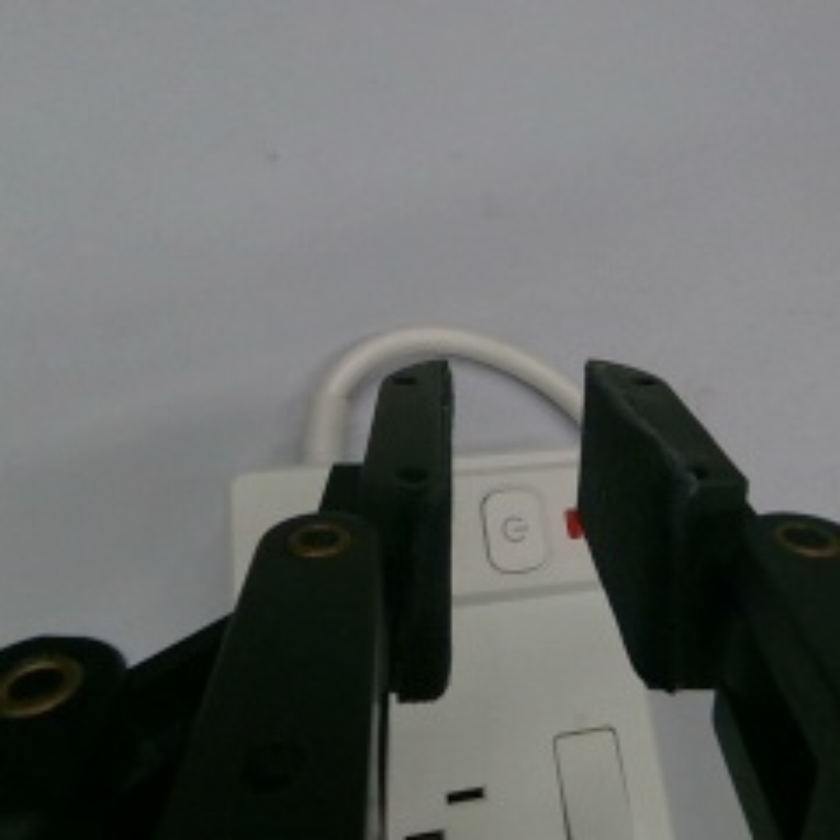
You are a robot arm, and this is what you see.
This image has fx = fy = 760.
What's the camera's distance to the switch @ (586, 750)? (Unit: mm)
154
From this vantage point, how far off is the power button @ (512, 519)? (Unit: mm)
165
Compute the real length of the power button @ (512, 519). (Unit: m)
0.017
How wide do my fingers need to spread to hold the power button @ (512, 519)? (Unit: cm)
1.2
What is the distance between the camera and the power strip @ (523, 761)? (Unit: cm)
15.2
